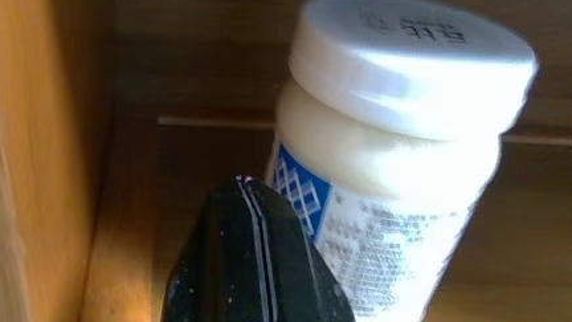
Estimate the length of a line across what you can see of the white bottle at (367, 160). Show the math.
Actual size ≈ 5.4 cm
Edges: (277, 122), (473, 206)
Size in the image = √((473 − 277)² + (206 − 122)²) = 213 px
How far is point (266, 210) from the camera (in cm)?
8.8
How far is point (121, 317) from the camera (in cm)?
16.3
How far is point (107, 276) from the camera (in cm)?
17.7
